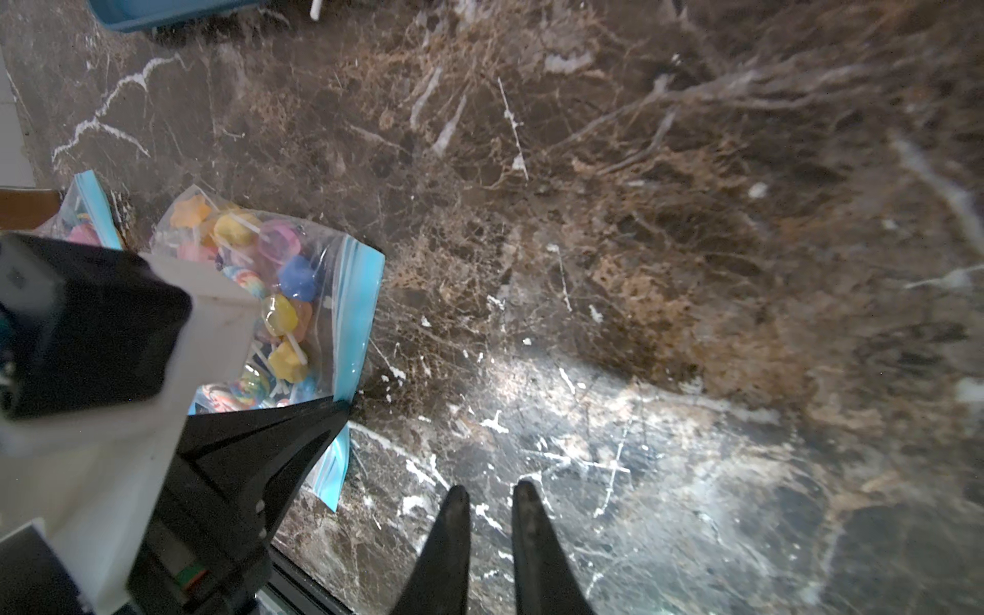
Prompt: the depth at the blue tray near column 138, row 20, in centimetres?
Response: About 20.2 centimetres.

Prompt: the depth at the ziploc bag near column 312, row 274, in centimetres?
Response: About 19.0 centimetres.

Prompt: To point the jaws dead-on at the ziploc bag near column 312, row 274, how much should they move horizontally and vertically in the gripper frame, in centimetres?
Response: Left 9.9 centimetres; up 1.7 centimetres.

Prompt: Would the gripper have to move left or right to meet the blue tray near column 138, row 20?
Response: Left.

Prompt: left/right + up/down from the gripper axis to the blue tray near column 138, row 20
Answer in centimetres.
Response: Left 20.9 centimetres; up 13.8 centimetres.

